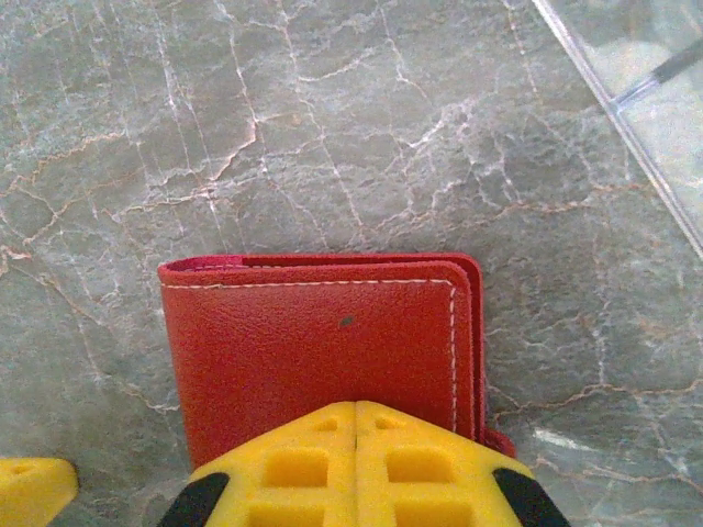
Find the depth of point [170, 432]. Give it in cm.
Approximately 13.3 cm.
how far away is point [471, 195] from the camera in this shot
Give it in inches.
Approximately 3.6 in.
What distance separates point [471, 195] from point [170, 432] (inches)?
Approximately 4.5 in.
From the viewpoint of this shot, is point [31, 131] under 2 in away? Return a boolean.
False
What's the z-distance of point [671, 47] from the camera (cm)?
Approximately 7.5 cm.
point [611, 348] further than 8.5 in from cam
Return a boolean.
False
